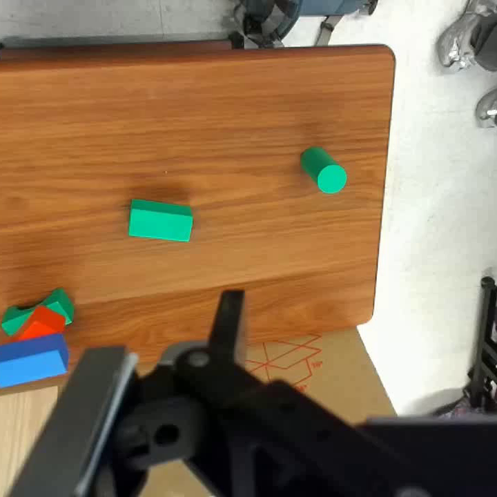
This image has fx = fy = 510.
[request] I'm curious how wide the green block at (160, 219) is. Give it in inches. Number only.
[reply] 1.4
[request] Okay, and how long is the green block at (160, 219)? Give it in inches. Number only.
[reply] 2.3
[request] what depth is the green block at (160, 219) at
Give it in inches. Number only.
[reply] 19.6
